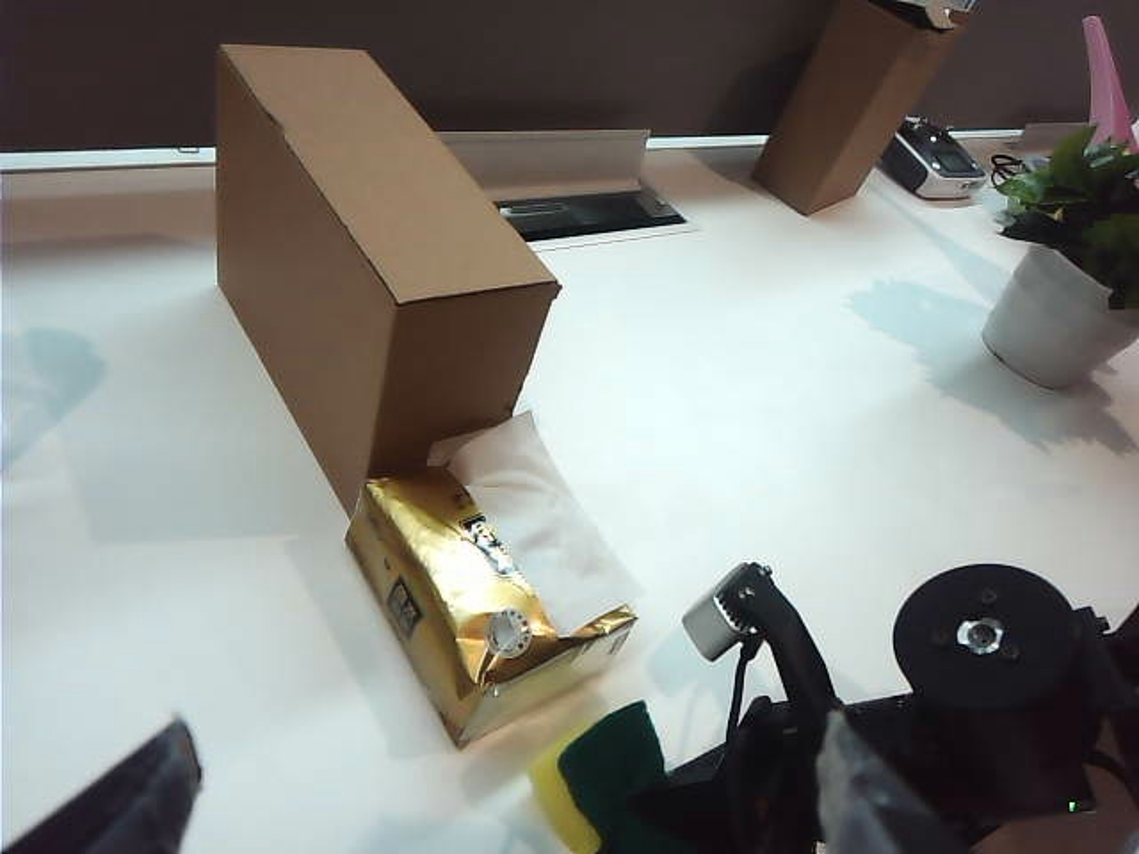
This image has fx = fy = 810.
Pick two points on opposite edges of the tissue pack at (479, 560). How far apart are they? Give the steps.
Physical size ≈ 13.8 cm
Edges: (429, 468), (553, 695)
Size in pixels = √((553 − 429)² + (695 − 468)²) = 259 px
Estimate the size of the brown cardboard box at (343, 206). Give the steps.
Physical size ≈ 25.3 cm
Edges: (254, 47), (469, 429)
Size in pixels = √((469 − 254)² + (429 − 47)²) = 438 px
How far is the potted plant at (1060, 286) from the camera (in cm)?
87.7
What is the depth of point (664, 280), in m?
0.80
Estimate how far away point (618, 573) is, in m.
0.46
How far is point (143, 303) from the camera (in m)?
0.54
